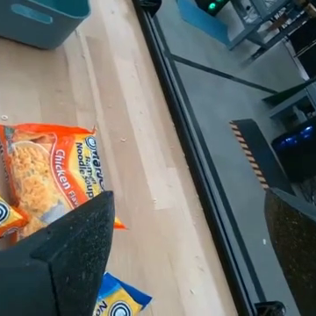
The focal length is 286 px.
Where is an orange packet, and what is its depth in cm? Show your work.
Position in the image: (53, 171)
Opposite edges: (8, 181), (100, 162)
Span in the image = √((100 - 8)² + (181 - 162)²) = 94 px
Real span ≈ 9.6 cm
Distance = focal length × real span / span in the image = 286 × 9.6 / 94 = 29.2 cm
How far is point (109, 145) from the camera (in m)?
0.402
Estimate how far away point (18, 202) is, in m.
0.253
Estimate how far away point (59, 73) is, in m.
0.405
